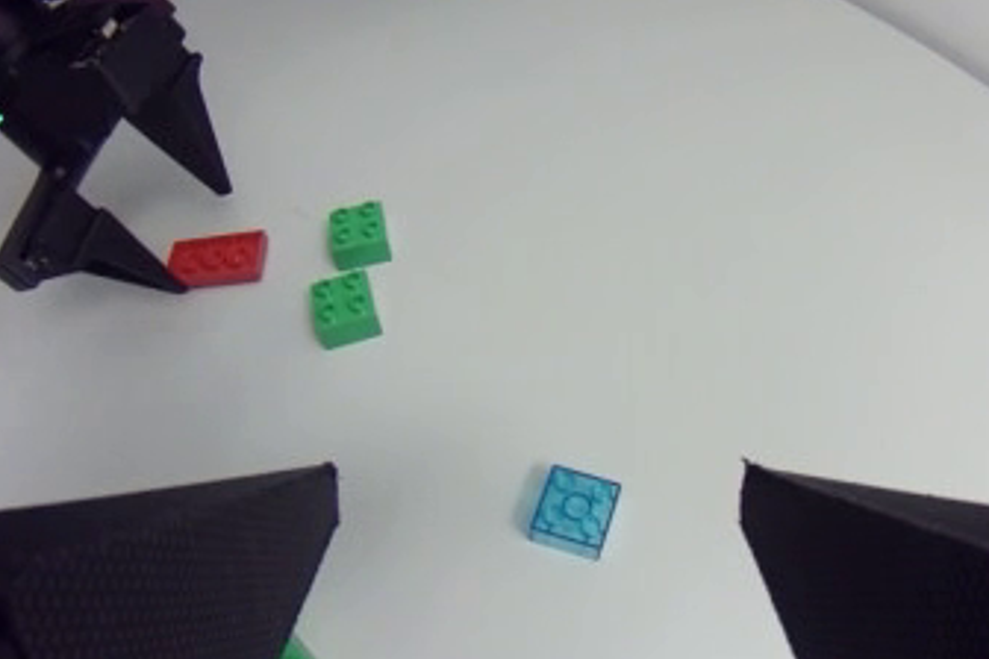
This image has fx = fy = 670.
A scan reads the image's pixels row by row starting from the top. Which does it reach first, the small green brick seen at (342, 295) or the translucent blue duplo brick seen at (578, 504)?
the small green brick
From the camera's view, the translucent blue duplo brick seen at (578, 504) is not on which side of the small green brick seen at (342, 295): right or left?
left
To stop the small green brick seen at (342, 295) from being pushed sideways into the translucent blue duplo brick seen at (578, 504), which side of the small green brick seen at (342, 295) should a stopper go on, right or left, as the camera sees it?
right
